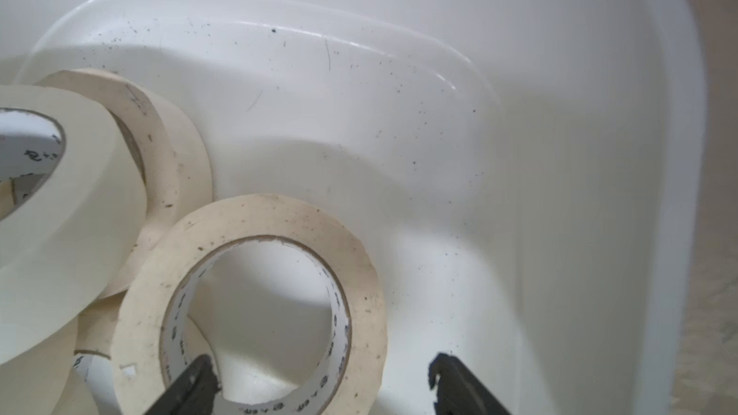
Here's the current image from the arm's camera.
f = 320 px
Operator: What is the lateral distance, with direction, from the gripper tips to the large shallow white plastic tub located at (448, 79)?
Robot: 6.7 cm to the right
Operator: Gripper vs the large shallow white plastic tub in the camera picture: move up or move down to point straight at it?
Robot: up
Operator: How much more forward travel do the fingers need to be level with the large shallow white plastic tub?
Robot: approx. 12.5 cm
